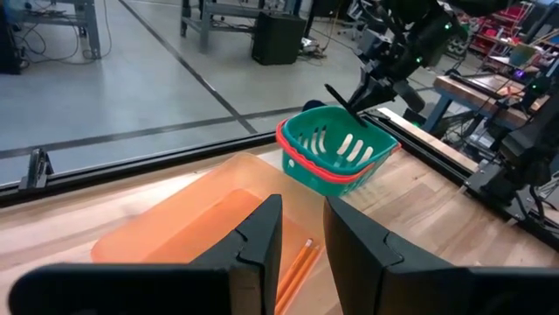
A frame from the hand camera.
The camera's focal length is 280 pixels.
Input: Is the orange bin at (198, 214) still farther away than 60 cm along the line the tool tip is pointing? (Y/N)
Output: N
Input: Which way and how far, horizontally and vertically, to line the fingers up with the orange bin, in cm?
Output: left: 13 and down: 16
